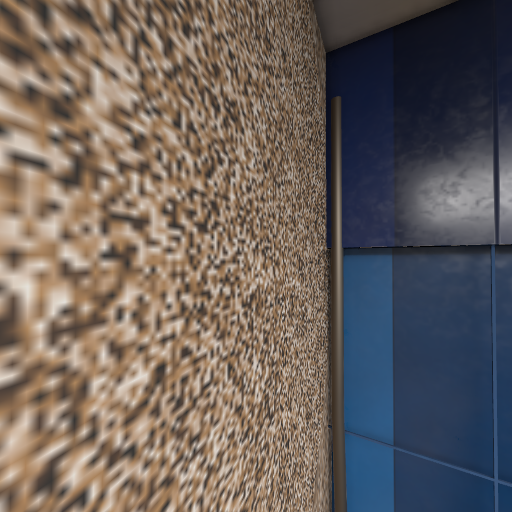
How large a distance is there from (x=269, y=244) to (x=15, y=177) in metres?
0.268

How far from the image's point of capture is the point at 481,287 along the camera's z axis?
0.607 meters

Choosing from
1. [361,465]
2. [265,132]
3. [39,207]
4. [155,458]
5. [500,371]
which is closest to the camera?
[39,207]

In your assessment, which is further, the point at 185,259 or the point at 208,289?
the point at 208,289

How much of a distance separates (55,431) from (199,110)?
23.8 centimetres

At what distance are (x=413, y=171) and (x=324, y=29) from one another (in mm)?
463

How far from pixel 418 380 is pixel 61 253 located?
0.863m

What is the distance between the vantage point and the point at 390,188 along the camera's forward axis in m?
0.635

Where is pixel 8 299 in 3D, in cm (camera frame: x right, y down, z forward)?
(-10.5, 1.8, 9.9)

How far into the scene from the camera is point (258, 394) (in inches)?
11.98

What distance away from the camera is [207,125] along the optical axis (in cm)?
21.6

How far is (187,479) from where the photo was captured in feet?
0.626

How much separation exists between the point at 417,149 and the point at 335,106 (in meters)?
0.265

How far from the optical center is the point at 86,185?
12.6 centimetres

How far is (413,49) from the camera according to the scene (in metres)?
0.614

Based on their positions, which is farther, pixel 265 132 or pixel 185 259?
pixel 265 132

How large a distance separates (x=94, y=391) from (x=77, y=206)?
101 mm

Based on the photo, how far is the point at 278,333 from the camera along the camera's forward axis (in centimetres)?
36.6

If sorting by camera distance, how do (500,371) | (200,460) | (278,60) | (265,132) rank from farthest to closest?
(500,371) → (278,60) → (265,132) → (200,460)

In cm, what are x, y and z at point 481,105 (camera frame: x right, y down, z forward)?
(53.2, -35.5, 55.0)

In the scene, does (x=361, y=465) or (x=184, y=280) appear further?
(x=361, y=465)

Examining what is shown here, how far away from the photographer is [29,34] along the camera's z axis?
105 millimetres

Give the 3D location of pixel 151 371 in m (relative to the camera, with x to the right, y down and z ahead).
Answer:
(-0.072, 0.080, 0.161)
